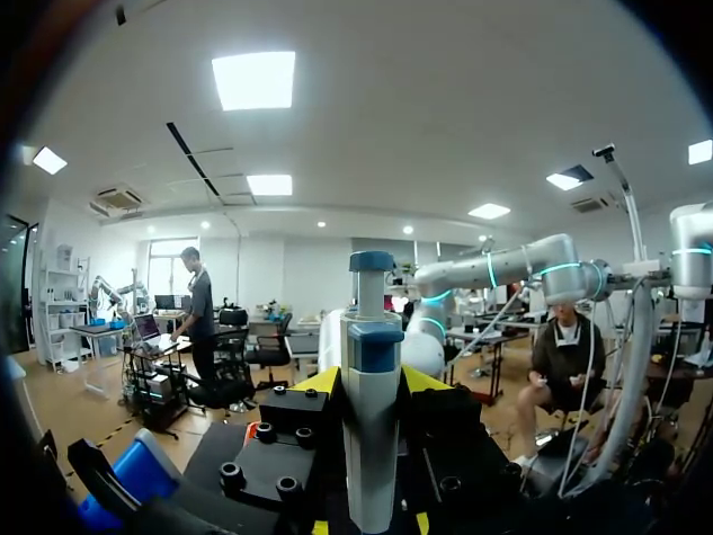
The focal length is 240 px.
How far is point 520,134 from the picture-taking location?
1.692 m

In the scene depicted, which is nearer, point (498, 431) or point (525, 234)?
point (498, 431)

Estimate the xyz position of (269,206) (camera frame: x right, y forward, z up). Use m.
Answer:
(-1.420, 3.652, 1.001)

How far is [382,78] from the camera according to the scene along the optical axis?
1337mm

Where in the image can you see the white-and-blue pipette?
(372, 380)

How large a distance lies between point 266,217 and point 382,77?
3.253 m

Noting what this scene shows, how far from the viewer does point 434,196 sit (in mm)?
3543

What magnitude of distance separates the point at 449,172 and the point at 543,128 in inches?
55.51

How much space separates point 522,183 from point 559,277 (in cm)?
317.4

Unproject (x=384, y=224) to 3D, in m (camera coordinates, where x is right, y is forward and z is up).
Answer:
(0.551, 4.654, 0.847)

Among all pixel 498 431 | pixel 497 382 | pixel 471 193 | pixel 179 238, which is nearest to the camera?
pixel 498 431

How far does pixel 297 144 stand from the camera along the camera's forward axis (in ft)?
7.173

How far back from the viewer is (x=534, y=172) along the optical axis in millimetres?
2327

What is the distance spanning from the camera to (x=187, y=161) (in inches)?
79.56

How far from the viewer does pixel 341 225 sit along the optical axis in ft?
15.404

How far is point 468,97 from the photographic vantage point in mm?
1408

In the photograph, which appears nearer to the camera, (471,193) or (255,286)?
(471,193)

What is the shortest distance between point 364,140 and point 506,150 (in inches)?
61.47
